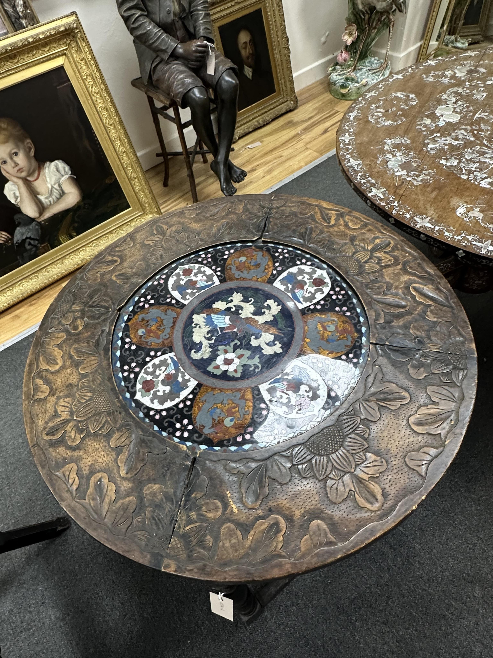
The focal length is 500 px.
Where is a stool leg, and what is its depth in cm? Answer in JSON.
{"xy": [185, 154], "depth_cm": 182.3}
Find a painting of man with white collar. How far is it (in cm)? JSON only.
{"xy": [249, 57], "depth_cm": 212.4}
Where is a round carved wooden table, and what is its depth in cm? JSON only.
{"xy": [250, 389], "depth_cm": 92.1}
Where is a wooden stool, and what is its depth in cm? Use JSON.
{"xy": [180, 127], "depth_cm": 178.8}
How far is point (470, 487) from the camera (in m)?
1.188
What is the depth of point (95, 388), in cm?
94.2
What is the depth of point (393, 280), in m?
1.006
